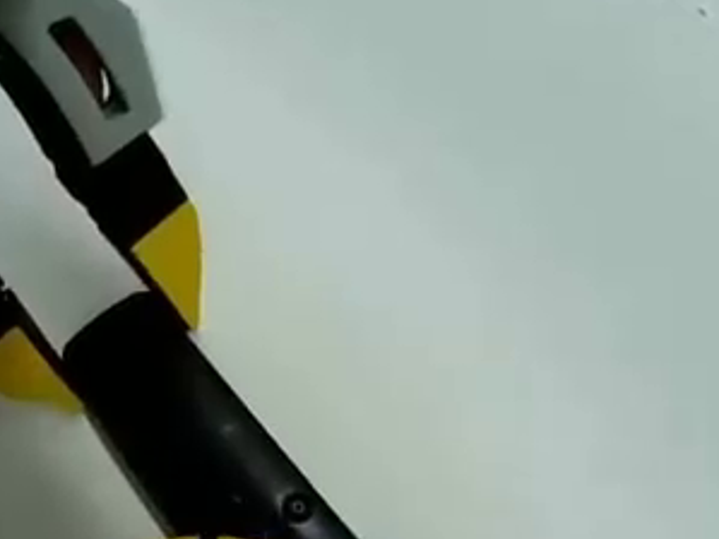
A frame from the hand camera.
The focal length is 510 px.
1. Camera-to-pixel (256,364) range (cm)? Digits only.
15.6
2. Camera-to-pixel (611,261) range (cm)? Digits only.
18.9
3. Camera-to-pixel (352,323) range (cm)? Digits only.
16.6
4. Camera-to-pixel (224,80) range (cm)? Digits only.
22.1
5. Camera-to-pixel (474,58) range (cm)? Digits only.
24.2
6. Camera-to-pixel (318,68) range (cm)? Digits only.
22.8
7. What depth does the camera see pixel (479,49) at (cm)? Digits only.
24.7
